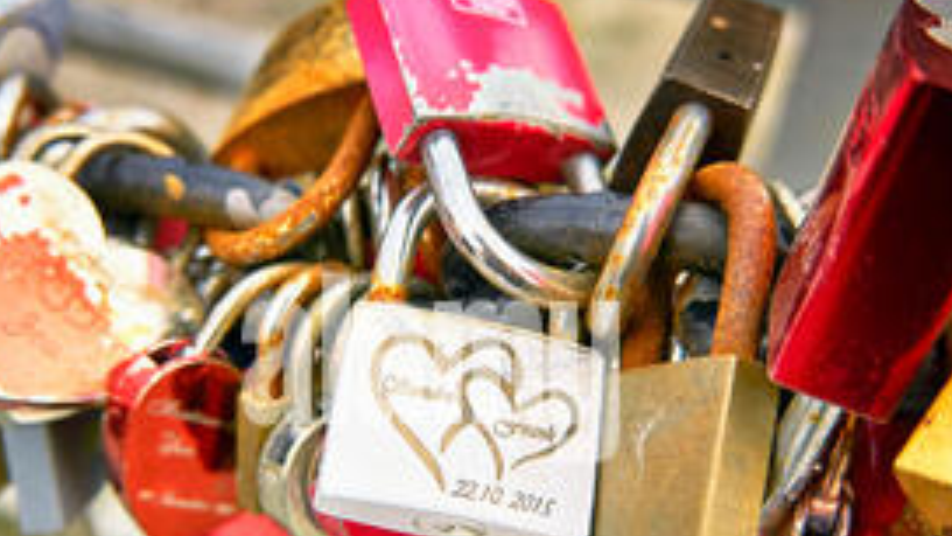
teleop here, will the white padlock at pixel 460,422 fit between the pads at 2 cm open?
No
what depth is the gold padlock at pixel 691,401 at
Roughly 21.6 cm from the viewpoint.
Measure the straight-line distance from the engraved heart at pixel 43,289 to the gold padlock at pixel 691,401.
Around 10.4 cm, point to point.
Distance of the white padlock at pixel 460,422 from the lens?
22.5 cm.
